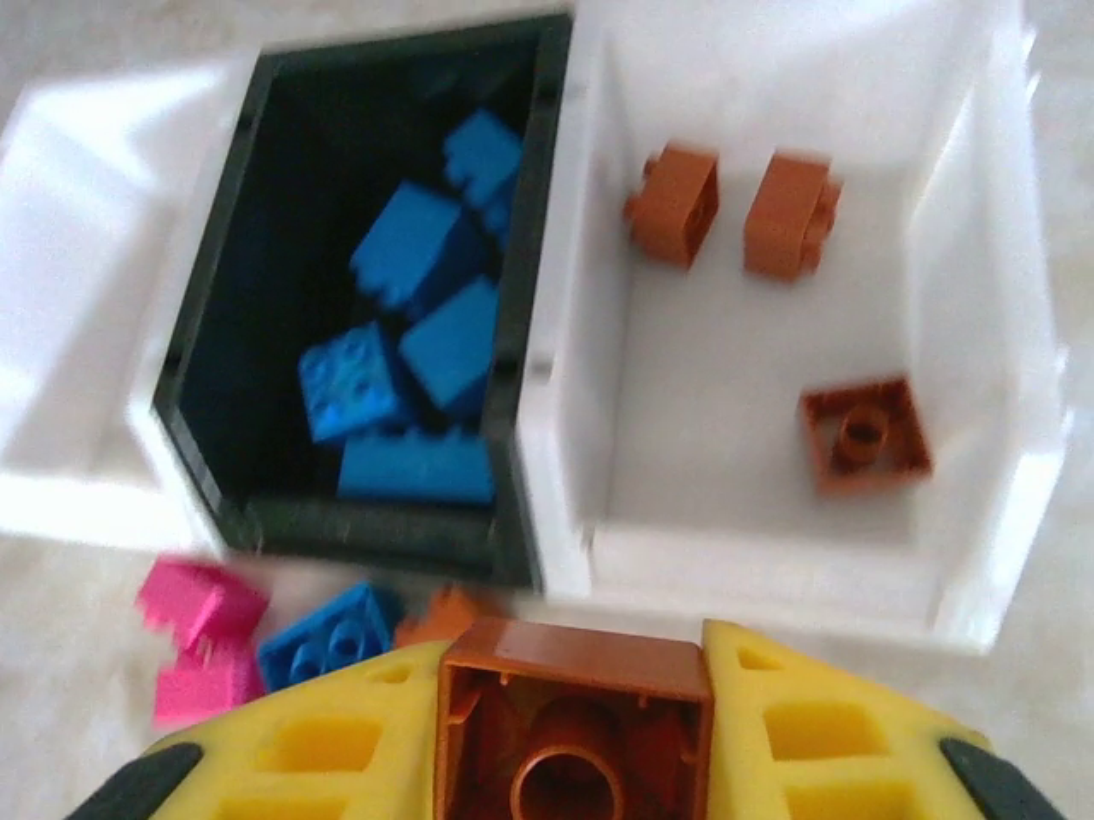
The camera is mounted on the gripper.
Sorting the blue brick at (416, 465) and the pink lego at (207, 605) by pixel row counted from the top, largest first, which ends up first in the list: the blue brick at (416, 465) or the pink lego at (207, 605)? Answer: The pink lego
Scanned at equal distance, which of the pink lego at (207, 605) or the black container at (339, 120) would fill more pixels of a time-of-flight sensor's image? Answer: The black container
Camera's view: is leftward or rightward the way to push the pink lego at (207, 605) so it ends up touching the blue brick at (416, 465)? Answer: Rightward
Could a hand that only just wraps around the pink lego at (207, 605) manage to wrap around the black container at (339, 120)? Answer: No
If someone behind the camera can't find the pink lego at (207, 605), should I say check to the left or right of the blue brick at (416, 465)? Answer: Left
